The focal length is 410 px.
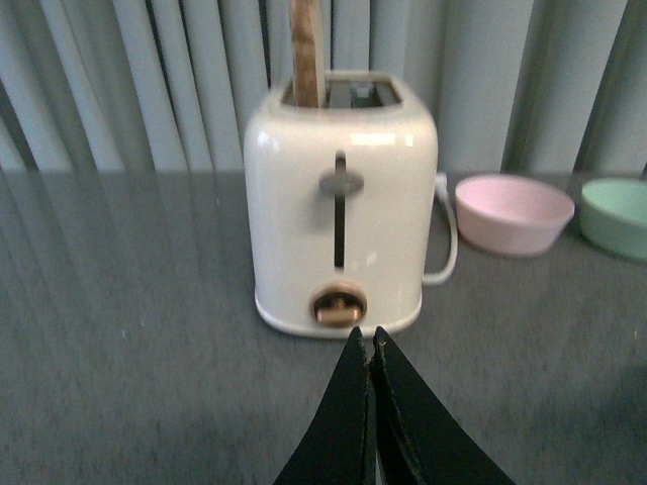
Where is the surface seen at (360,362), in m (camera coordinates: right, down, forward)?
(0.008, 0.023, 0.082)

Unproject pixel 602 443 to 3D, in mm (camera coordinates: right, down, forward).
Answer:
(164, 115, 235)

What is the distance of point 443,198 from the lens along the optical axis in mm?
504

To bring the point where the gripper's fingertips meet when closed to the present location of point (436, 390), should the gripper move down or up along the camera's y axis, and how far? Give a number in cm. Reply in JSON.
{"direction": "down", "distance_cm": 7.3}

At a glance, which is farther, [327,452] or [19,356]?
[19,356]

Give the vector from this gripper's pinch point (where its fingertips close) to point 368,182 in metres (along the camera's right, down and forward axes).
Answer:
(0.017, -0.059, 0.131)

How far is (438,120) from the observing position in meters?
0.60

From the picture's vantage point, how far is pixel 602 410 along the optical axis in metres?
0.25

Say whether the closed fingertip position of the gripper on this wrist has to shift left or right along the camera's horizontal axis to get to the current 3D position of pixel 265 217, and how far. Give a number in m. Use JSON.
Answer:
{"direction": "left", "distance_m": 0.045}

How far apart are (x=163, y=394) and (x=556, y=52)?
60.8 centimetres

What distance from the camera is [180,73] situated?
53.1cm

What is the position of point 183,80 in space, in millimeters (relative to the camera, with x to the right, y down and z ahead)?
(-187, -225, 537)

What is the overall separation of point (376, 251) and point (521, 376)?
5.35 inches

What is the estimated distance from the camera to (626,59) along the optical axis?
532mm

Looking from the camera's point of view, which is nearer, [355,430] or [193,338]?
[355,430]

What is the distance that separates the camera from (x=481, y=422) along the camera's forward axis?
246 mm

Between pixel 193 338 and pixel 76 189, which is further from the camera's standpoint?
pixel 76 189

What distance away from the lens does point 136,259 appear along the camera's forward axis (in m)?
0.40

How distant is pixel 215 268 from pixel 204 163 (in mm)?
277

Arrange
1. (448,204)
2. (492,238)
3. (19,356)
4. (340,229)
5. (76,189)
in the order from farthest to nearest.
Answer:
(76,189) > (448,204) > (492,238) > (19,356) > (340,229)

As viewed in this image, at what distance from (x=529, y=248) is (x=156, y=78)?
50.3 centimetres

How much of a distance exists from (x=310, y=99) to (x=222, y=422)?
0.730 ft

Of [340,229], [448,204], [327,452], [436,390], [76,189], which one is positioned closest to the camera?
[327,452]

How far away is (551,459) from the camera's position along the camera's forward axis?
227 mm

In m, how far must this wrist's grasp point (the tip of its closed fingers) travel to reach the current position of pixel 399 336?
0.22

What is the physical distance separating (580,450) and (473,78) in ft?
1.53

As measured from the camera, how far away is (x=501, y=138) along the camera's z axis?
58.6 cm
